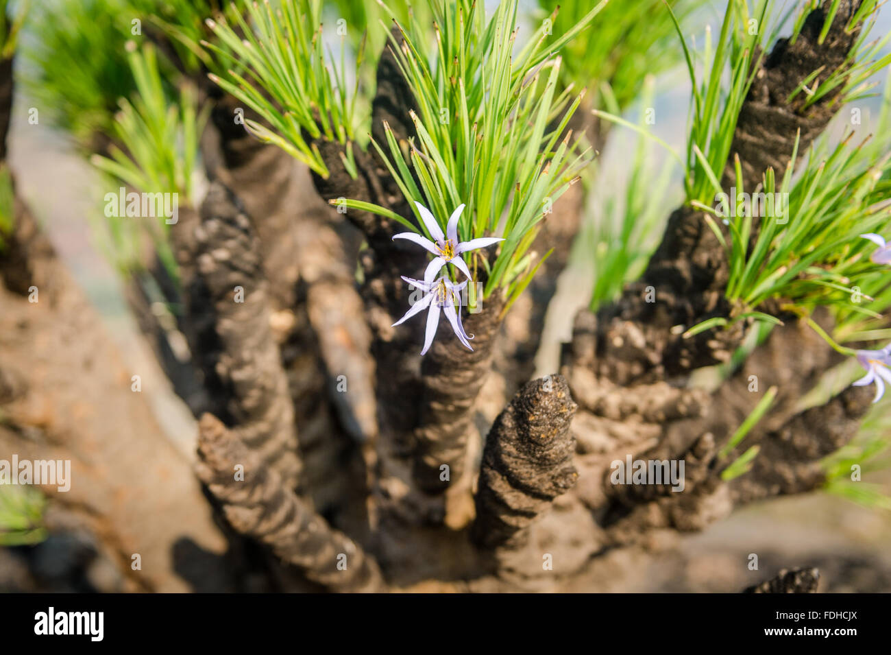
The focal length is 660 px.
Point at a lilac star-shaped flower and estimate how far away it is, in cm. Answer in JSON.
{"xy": [445, 244], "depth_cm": 26.6}
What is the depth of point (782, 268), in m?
0.336
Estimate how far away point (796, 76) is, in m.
0.326
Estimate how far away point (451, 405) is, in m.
0.350
